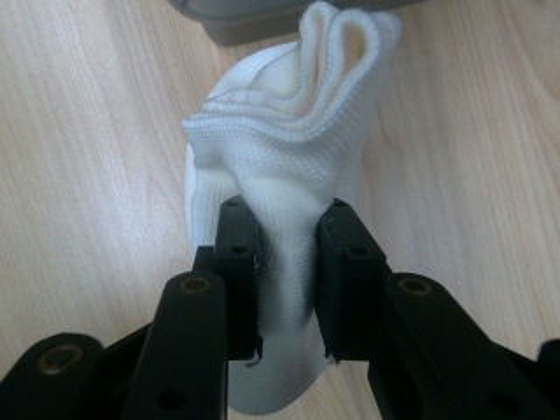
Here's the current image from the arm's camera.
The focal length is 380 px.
- In this picture, how far from the camera is the white knitted sock at <286, 175>?
A: 201 mm
B: 92 mm
- B
- Can you estimate how far the spot at pixel <389, 279> is from the white knitted sock at <286, 175>?
A: 88 mm
B: 54 mm
C: 142 mm
D: 34 mm
- D
- Checking: how far is the spot at pixel <391, 280> from my camera right now?
A: 75 mm
B: 154 mm
- A
- how far is the spot at pixel <263, 286> from the spot at pixel <144, 259> in real life
A: 135 mm
B: 217 mm
C: 84 mm
- A
- I'm wondering how far the spot at pixel <522, 265> is from the spot at pixel <81, 310>.
A: 522 mm
B: 2184 mm
C: 1068 mm
D: 255 mm
- D
